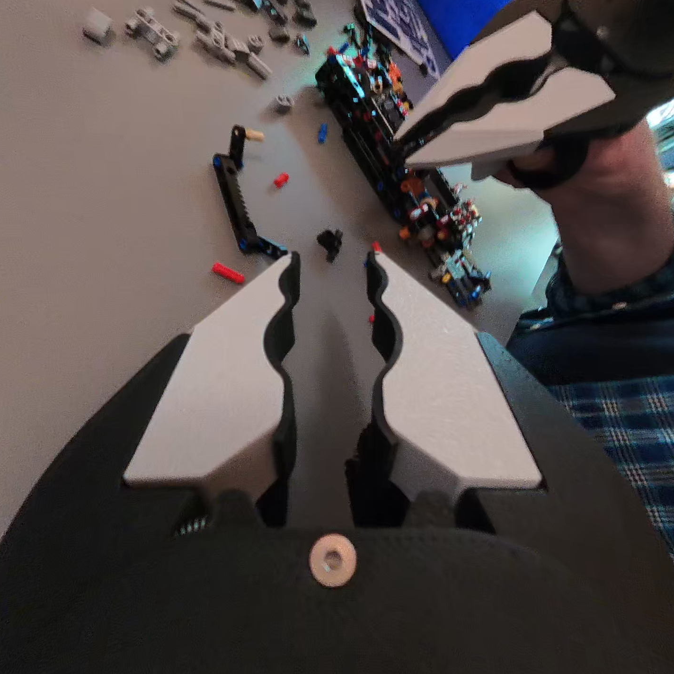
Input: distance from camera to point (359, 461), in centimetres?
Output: About 20.3 cm.
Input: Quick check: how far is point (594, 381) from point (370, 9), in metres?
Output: About 0.416 m.
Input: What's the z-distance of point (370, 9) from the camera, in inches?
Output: About 14.5 in.
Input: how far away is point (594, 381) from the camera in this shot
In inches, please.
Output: About 10.8 in.
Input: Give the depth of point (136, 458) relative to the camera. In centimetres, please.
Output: About 6.8 cm.
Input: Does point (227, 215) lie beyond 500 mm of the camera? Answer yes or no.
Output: No.
